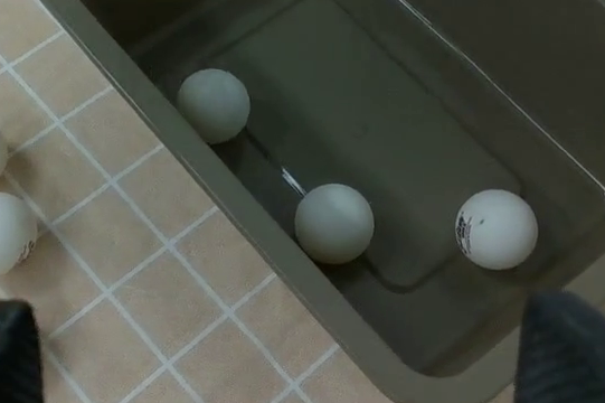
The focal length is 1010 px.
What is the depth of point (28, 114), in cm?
55.7
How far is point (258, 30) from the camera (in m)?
0.59
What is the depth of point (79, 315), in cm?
49.9
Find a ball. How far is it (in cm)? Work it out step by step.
Position in the image: (498, 231)
Edges: (455, 229), (537, 229)
Apparent size = 537 - 455 = 82 px
True size ~ 3.9 cm
Depth = focal length * true size / apparent size = 1010 * 3.9 / 82 = 48.0 cm
